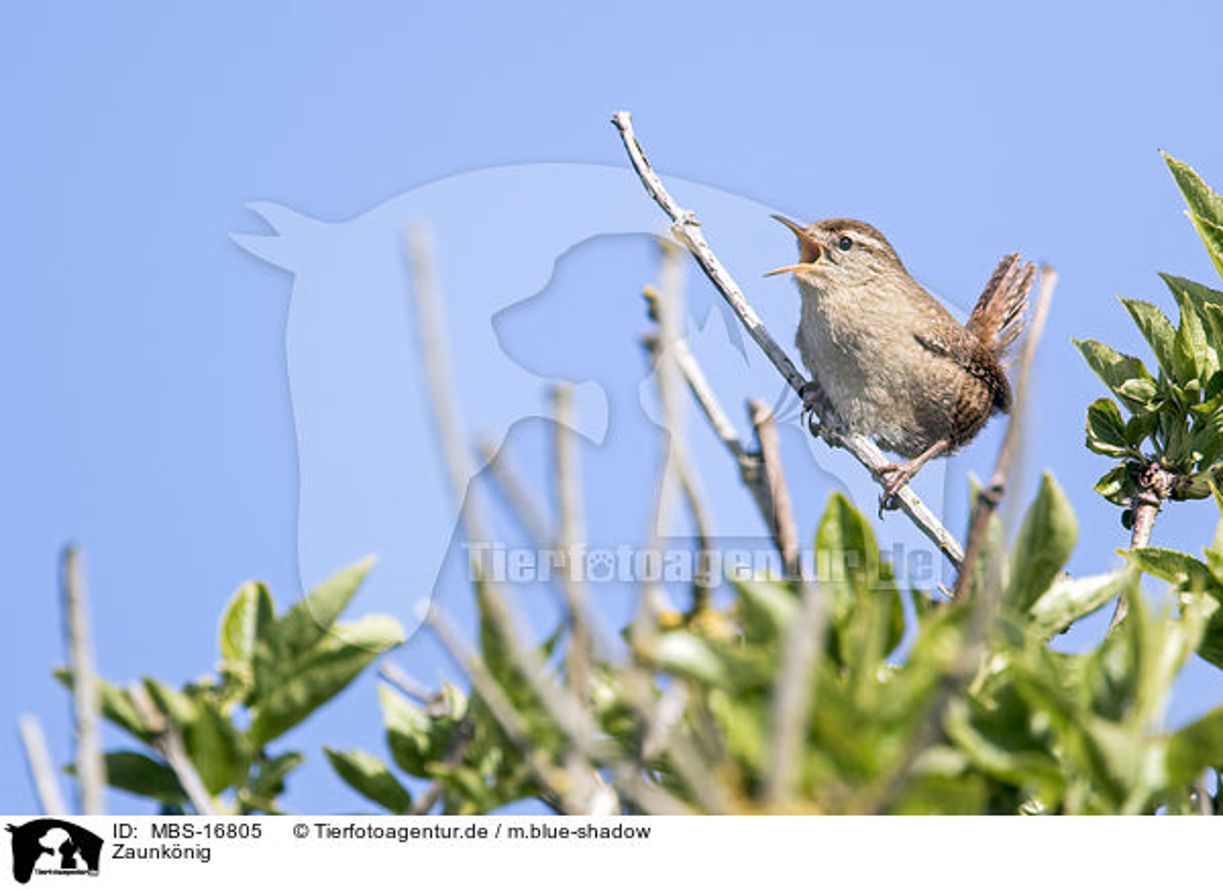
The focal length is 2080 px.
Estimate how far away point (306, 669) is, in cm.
46.3
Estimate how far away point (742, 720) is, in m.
0.40
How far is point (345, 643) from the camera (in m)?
0.46
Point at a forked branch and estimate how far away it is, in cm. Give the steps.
Pixel: (767, 341)
Opposite edges: (612, 121), (954, 565)
Size in the image = √((954 − 612)² + (565 − 121)²) = 560 px
True size ≈ 16.5 cm
Distance from the camera = focal length × true size ÷ size in the image = 2080 × 16.5 ÷ 560 = 61.3 cm
